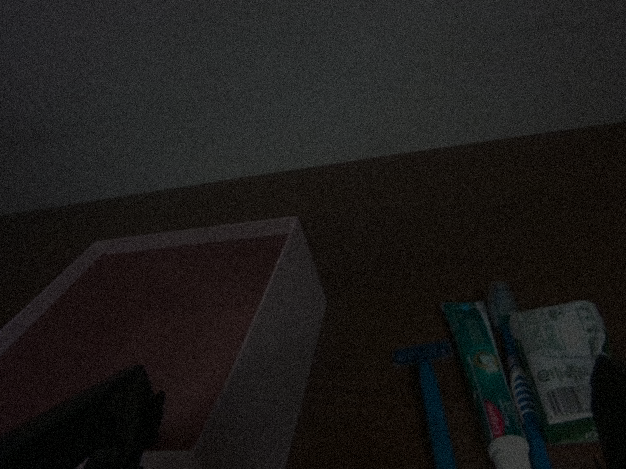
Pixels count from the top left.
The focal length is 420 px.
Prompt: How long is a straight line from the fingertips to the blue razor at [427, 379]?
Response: about 19.1 cm

